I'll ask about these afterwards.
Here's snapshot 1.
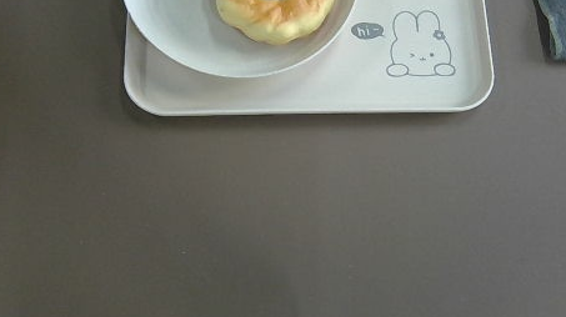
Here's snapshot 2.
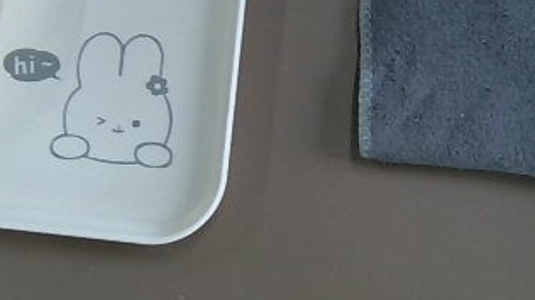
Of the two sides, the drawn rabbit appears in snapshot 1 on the right.
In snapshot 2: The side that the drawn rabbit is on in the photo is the left.
